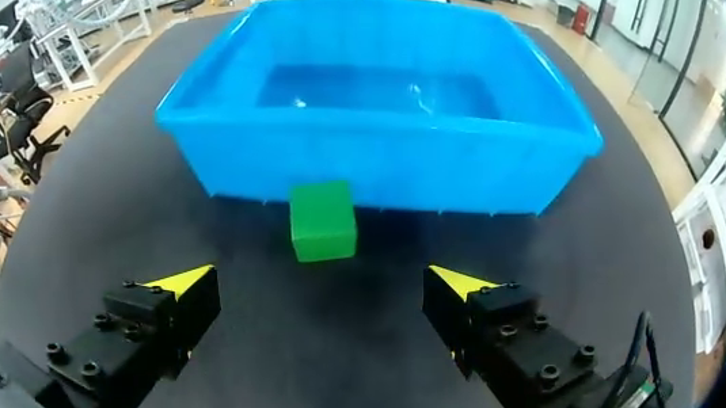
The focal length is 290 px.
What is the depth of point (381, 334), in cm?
11.7
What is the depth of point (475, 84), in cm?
23.8
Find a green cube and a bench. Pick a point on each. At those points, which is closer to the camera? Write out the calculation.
Green cube: pixel (320, 218), depth: about 13.1 cm
Bench: pixel (325, 399), depth: about 9.8 cm
Depths: 9.8 < 13.1
Closer to the camera: bench
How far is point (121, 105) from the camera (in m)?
0.266
